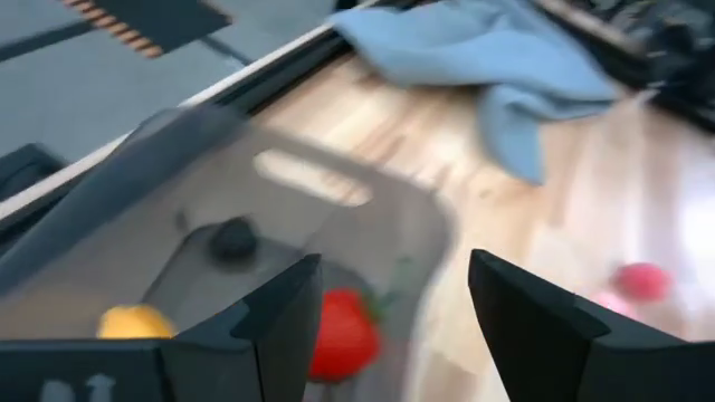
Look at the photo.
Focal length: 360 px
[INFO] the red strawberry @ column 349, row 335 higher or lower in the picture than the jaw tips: lower
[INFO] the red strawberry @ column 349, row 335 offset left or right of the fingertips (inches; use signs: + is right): -0.6
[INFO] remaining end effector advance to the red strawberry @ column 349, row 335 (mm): 40
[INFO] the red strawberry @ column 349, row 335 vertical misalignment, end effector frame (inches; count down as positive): 2.3
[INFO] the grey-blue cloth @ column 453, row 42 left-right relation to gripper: right
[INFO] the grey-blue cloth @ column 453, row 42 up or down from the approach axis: up
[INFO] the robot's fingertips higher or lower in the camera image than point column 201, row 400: higher
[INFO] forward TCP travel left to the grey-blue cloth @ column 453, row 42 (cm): 29.7
